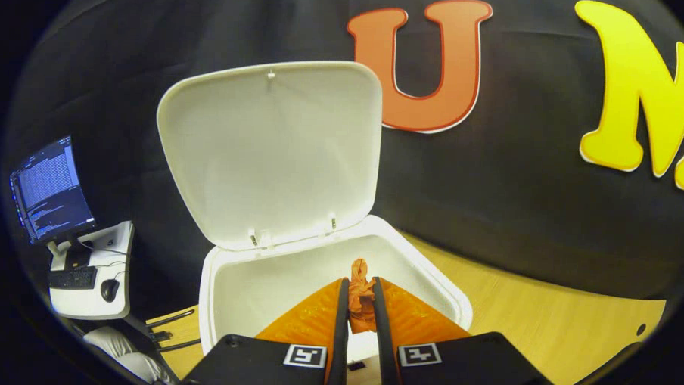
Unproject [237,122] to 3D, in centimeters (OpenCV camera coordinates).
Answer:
(-8.7, -6.2, 17.8)

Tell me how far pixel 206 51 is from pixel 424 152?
0.734m

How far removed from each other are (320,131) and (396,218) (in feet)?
1.237

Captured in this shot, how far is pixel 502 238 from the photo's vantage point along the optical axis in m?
0.395

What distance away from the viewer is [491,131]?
0.316 meters

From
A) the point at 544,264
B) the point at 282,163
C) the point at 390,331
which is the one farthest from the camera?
the point at 544,264

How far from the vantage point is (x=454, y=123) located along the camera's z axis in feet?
1.166

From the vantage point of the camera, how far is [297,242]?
279 mm

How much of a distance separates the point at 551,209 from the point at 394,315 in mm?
402

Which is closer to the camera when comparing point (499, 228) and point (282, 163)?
point (282, 163)

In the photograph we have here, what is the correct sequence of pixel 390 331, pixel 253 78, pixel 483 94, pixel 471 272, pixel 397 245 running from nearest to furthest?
pixel 390 331
pixel 253 78
pixel 397 245
pixel 483 94
pixel 471 272

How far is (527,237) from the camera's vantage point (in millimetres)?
363

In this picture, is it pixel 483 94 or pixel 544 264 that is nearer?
pixel 483 94

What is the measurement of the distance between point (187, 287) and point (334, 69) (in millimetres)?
1206

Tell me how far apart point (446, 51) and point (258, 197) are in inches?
14.86

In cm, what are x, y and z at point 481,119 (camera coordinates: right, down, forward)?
(22.0, -12.7, 32.0)

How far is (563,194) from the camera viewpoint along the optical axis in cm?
27.8

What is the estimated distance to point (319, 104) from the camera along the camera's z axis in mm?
196

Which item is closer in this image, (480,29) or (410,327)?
(410,327)

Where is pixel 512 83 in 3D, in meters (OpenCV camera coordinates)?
(0.249, -0.177, 0.254)

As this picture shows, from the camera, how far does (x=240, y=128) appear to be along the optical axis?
0.182 meters

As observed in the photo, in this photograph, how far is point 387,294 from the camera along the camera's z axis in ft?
0.393

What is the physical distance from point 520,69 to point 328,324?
398 mm
